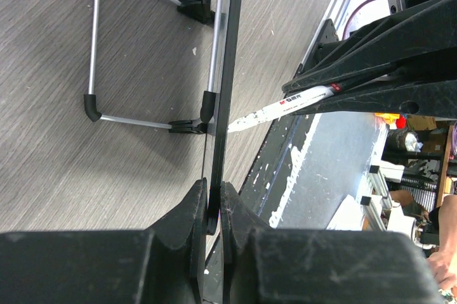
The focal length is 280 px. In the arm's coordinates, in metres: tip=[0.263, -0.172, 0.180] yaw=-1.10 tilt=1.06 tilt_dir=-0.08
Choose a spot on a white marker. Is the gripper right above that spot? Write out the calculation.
White marker: pixel (304, 98)
Going straight down, the gripper lands at: (96, 167)
Gap right in the picture ≈ 0.070 m
Gap up in the picture ≈ 0.053 m
Picture right, in the arm's axes = (cos(yaw), sin(yaw)) = (cos(-1.10), sin(-1.10)) = (0.454, -0.891)
Picture up, in the arm's axes = (-sin(yaw), cos(yaw)) = (0.891, 0.454)
Move = gap right * picture right + gap up * picture up = 0.070 * (0.454, -0.891) + 0.053 * (0.891, 0.454) = (0.079, -0.038) m
Goal = tip + move = (0.263, -0.172) + (0.079, -0.038) = (0.342, -0.210) m
Distance to move = sqrt(0.079^2 + (-0.038)^2) = 0.088 m
Lined up (within 0.02 m)? 0.088 >= 0.02, so no
